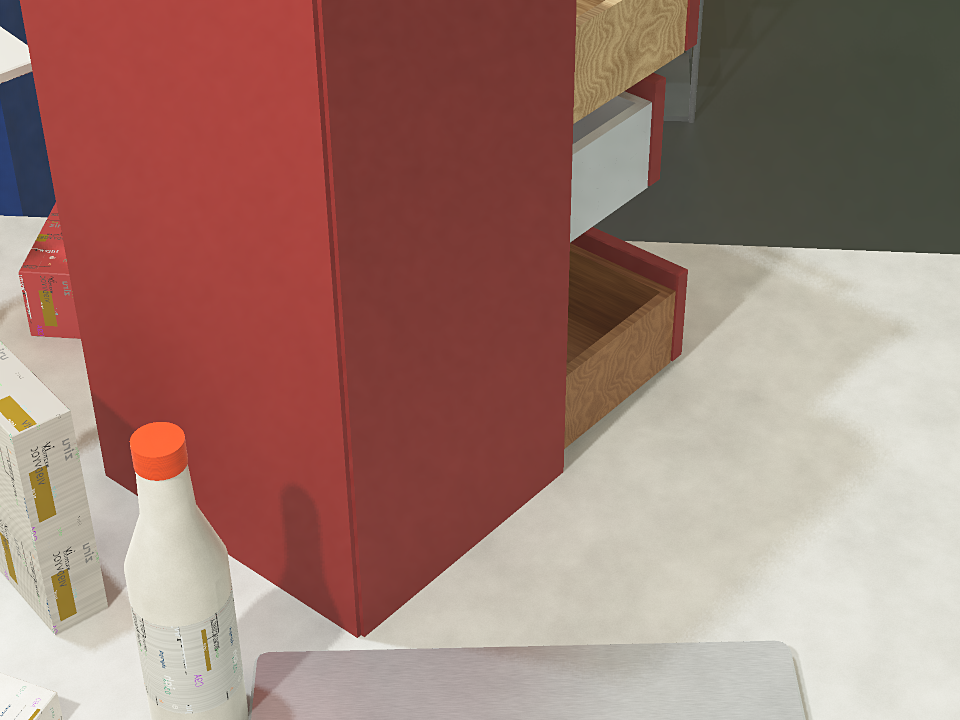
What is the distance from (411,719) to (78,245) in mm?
374

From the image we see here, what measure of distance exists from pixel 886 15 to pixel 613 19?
2.198m

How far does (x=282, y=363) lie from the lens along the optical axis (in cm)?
108.6

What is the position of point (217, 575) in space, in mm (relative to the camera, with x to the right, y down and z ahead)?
(-151, 124, 1038)

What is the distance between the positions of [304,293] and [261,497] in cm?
19.9

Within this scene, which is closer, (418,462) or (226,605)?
(226,605)

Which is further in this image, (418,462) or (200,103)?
(418,462)

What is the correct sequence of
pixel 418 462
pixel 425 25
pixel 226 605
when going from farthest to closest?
pixel 418 462, pixel 226 605, pixel 425 25

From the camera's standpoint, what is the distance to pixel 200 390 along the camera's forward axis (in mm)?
1166

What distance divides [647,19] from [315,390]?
33.2 cm

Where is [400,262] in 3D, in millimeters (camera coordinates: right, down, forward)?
(-46, -57, 1050)

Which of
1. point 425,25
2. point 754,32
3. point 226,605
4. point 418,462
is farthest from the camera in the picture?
point 754,32

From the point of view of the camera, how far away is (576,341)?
142.4cm

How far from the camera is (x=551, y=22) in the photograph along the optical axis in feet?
3.517

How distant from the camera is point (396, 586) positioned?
119.5cm

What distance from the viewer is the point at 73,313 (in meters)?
1.430

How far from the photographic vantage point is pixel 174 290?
1127 millimetres

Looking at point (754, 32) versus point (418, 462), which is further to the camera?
point (754, 32)

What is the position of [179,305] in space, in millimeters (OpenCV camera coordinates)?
(-188, -34, 1132)

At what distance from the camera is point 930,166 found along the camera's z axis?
281.5 centimetres

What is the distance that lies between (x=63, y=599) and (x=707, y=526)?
442mm

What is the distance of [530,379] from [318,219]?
0.912 ft

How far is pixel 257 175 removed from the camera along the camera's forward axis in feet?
3.309
